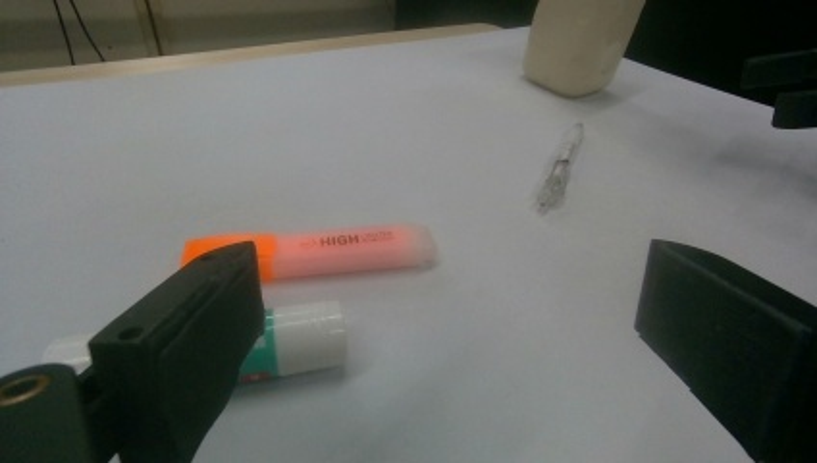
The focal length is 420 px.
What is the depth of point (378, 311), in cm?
19.6
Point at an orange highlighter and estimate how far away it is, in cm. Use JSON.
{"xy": [386, 245], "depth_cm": 21.1}
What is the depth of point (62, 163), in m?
0.254
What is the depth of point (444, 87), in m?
0.417
